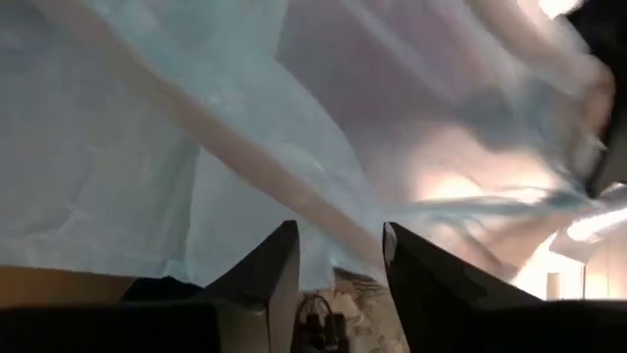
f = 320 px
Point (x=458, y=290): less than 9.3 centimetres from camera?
Yes
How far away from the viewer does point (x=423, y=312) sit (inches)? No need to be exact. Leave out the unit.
3
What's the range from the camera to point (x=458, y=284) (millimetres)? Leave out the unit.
63
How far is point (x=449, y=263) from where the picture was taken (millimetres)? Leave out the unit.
73
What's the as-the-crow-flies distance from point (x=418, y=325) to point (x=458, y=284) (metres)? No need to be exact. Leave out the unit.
0.02
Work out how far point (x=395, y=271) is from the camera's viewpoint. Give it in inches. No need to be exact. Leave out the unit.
4
